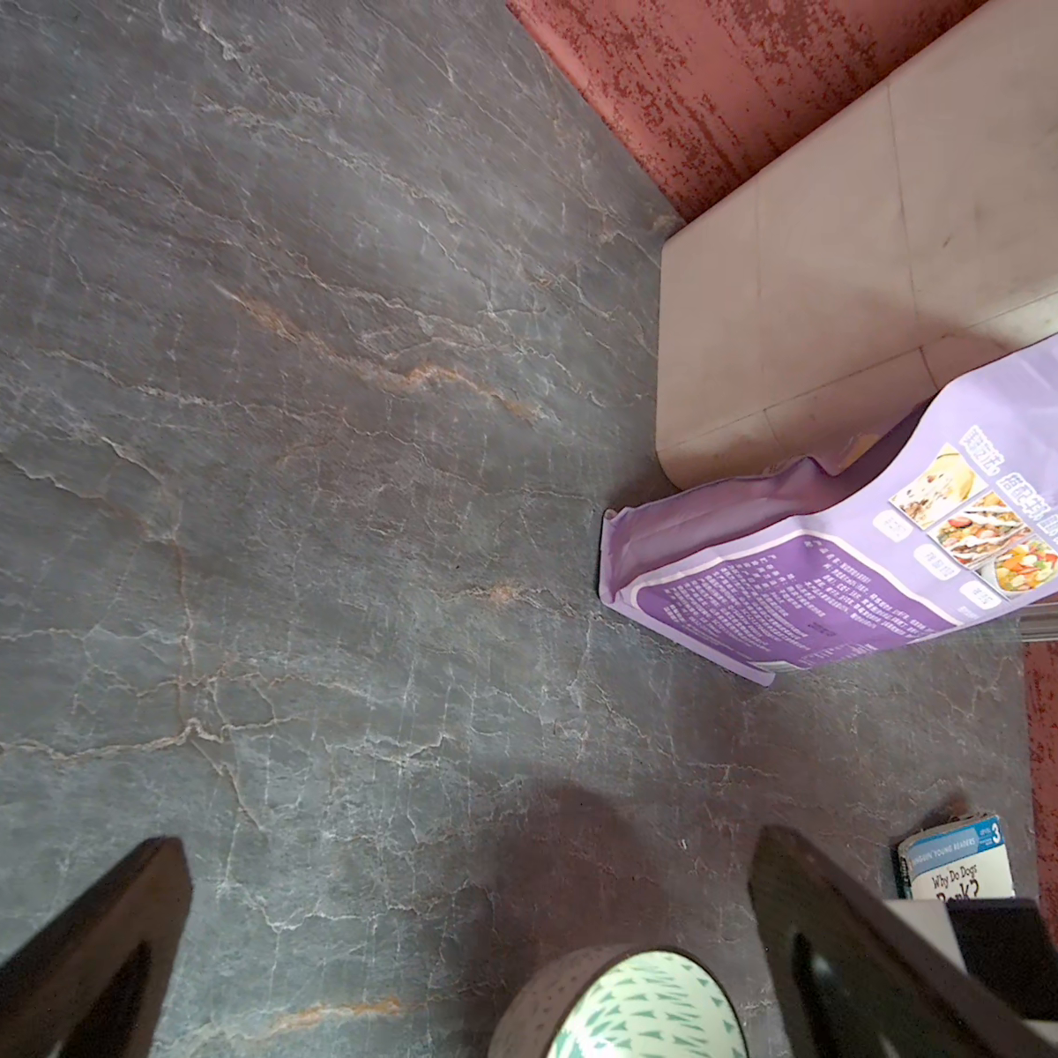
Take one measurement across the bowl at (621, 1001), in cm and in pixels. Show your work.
True span ≈ 8.4 cm
Opposite edges: (512, 1001), (729, 1001)
Span in pixels = 729 - 512 = 217 px
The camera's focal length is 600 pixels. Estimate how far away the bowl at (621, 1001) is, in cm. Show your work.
Distance = focal length * true span / span in pixels = 600 * 8.4 / 217 = 23.2 cm
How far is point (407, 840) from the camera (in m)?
0.252
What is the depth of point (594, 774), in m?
0.316
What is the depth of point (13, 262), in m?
0.213
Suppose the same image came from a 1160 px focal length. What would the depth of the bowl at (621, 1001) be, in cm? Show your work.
Distance = focal length * true span / span in pixels = 1160 * 8.4 / 217 = 44.9 cm
